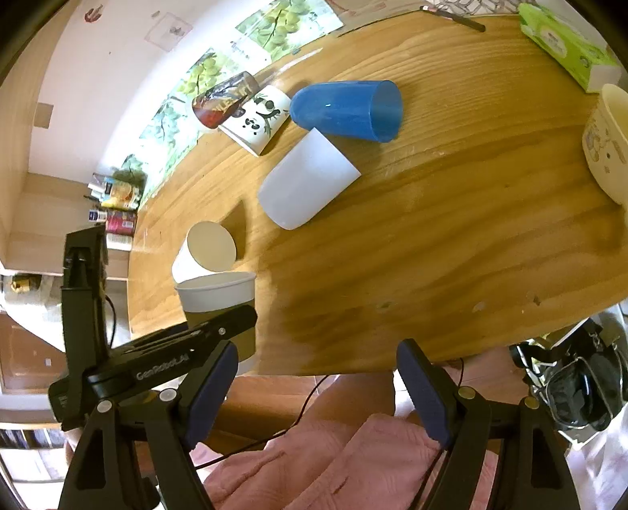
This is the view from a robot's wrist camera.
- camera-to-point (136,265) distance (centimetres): 54.0
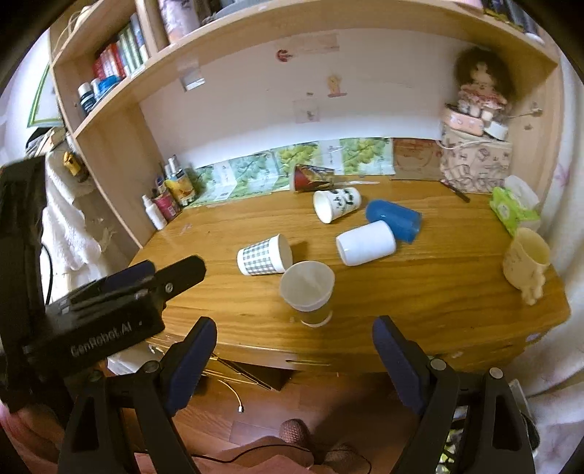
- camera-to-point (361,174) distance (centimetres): 60.1
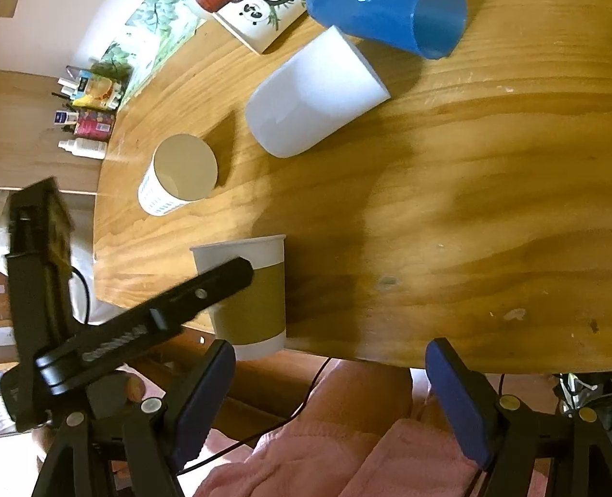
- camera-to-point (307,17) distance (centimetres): 22.8
